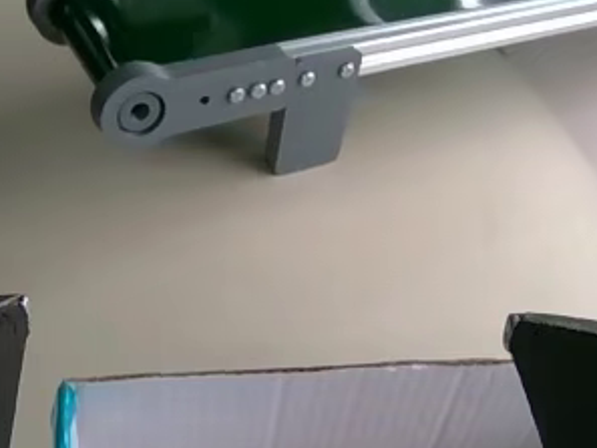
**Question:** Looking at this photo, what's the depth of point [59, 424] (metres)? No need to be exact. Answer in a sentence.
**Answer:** The range from the camera to point [59, 424] is 0.18 metres.

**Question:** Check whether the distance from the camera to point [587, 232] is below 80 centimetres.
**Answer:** Yes

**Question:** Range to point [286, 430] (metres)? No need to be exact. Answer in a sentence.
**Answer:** The camera is separated from point [286, 430] by 0.23 metres.

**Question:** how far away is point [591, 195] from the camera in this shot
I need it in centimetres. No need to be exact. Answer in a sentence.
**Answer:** In this image, the depth of point [591, 195] is roughly 46 centimetres.

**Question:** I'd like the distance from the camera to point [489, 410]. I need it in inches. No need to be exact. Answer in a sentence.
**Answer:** The estimated depth of point [489, 410] from the camera is 10 inches.

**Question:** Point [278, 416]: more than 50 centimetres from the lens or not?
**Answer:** No

